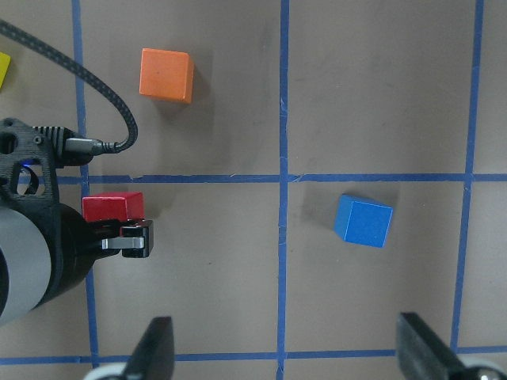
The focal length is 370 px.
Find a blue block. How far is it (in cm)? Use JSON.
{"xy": [363, 219], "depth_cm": 42.3}
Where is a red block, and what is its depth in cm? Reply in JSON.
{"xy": [122, 206], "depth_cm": 39.1}
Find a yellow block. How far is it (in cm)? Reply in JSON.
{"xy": [4, 58], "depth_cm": 41.7}
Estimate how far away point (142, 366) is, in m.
0.111
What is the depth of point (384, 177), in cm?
46.6
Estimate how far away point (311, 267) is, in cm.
47.9
